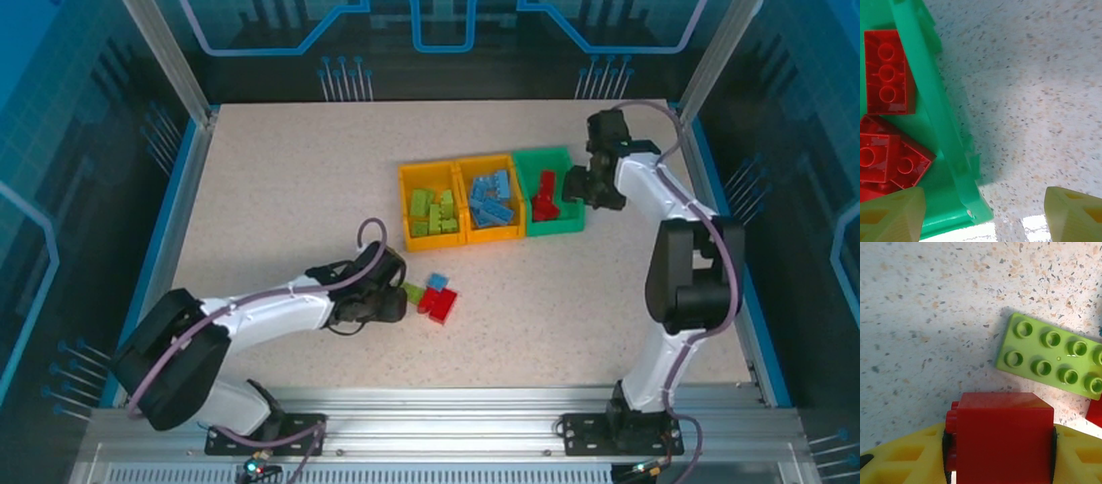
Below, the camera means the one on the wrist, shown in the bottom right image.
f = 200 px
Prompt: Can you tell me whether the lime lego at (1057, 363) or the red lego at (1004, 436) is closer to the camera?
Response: the red lego

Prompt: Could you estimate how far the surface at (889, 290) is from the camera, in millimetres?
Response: 106 mm

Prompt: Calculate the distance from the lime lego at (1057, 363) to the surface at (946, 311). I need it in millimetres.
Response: 66 mm

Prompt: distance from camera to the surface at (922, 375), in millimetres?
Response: 109 mm

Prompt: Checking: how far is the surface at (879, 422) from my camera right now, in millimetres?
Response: 109 mm

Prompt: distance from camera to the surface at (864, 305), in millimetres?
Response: 106 mm

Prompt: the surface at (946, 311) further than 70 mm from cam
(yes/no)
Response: yes

